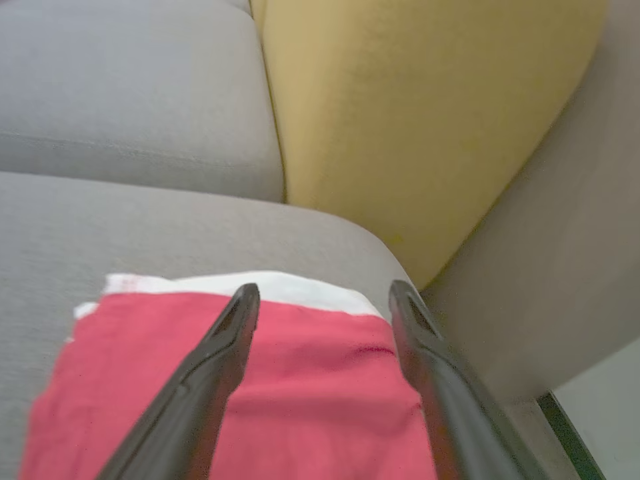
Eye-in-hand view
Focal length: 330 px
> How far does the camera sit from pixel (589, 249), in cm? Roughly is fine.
It's 40 cm away.
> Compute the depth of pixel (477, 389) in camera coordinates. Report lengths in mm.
It's roughly 67 mm from the lens.
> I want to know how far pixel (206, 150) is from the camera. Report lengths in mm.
451 mm, roughly.
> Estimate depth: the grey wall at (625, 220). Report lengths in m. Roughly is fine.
Roughly 0.36 m.
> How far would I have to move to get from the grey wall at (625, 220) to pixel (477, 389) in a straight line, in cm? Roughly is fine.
roughly 43 cm
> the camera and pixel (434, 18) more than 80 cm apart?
no
